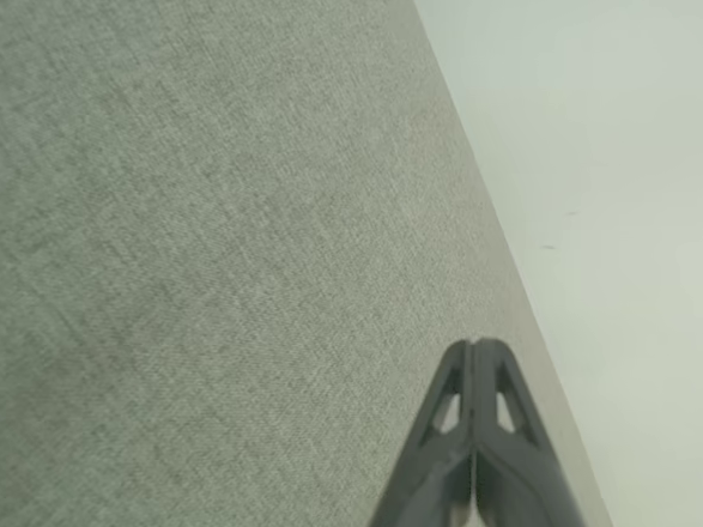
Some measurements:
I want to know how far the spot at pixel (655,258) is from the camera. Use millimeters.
I'd estimate 622 mm.

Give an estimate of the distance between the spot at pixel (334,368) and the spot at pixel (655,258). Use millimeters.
518 mm

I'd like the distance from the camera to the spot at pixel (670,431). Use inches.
Roughly 28.1 in.

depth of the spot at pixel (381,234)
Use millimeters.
It's roughly 312 mm from the lens.

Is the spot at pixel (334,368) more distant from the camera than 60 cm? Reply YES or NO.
NO

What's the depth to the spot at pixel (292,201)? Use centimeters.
Approximately 25.1 cm.

